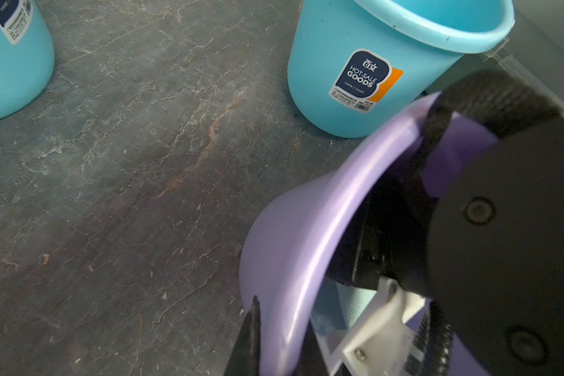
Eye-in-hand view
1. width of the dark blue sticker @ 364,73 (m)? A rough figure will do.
I'd estimate 0.04 meters.
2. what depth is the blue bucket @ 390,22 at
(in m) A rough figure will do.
The blue bucket @ 390,22 sits about 0.20 meters away.
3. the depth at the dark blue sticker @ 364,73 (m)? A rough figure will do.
The dark blue sticker @ 364,73 sits about 0.26 meters away.
